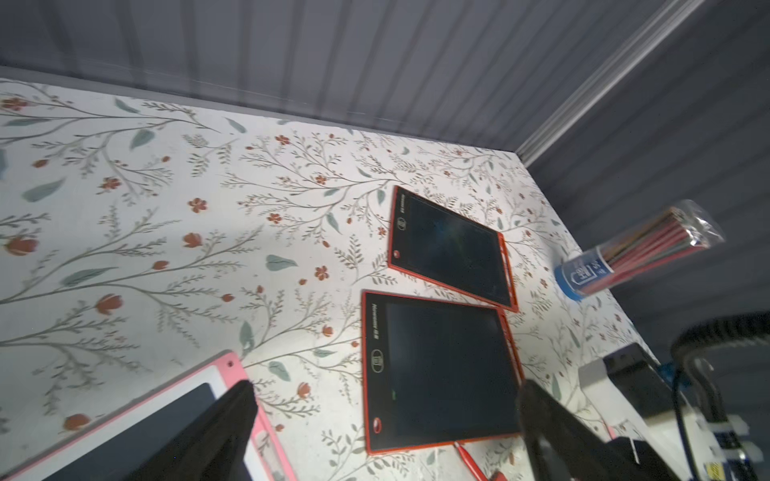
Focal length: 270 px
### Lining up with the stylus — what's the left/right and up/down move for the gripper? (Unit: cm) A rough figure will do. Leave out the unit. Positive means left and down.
(-8, +21)

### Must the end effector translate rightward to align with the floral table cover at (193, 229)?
No

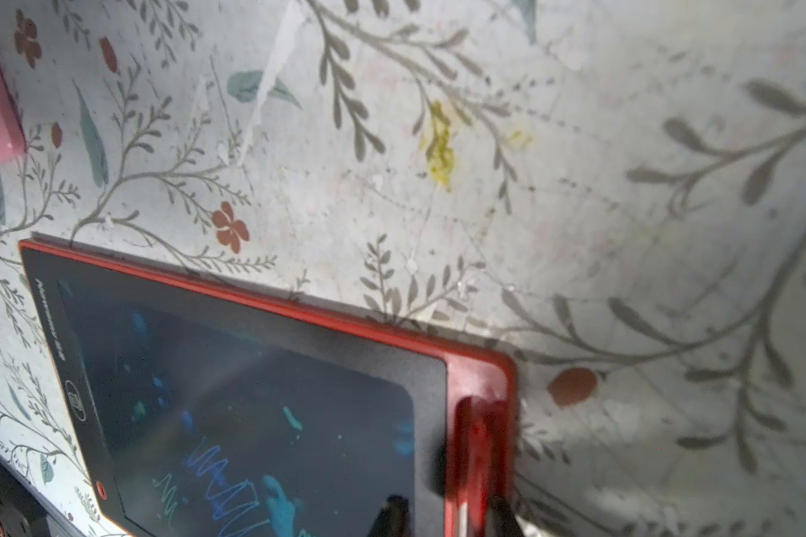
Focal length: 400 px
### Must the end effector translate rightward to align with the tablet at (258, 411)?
No

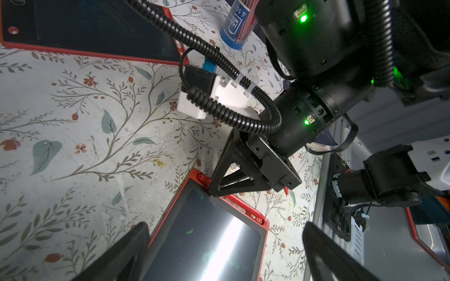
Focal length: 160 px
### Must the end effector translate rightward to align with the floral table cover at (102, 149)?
No

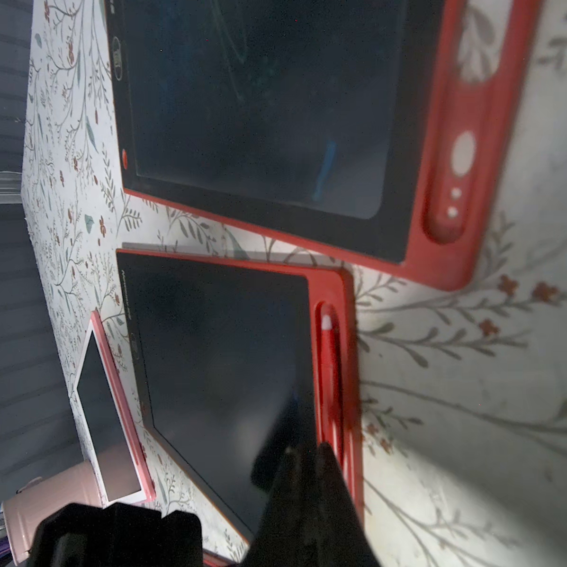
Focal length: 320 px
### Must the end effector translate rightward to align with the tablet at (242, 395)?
No

